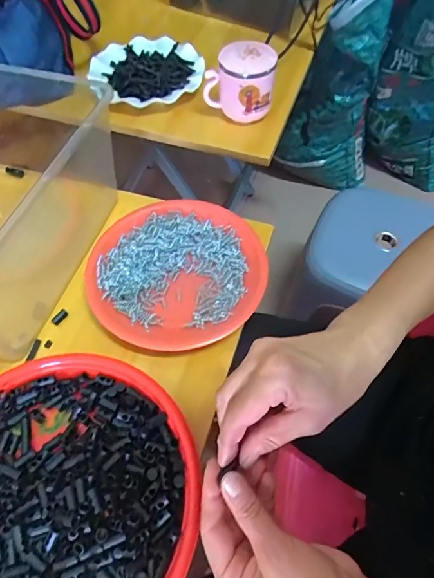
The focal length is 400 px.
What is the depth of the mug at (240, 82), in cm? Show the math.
Opposite edges: (240, 40), (240, 123)
True size ≈ 12.1 cm
Size in pixels = 123 - 40 = 83 px
Distance = focal length × true size / size in pixels = 400 × 12.1 / 83 = 58.3 cm
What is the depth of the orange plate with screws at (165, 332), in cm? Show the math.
Opposite edges: (84, 276), (269, 276)
True size ≈ 20.9 cm
Size in pixels = 269 - 84 = 185 px
Distance = focal length × true size / size in pixels = 400 × 20.9 / 185 = 45.2 cm
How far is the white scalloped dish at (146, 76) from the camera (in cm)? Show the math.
Opposite edges: (87, 73), (204, 73)
True size ≈ 19.3 cm
Size in pixels = 204 - 87 = 117 px
Distance = focal length × true size / size in pixels = 400 × 19.3 / 117 = 66.0 cm
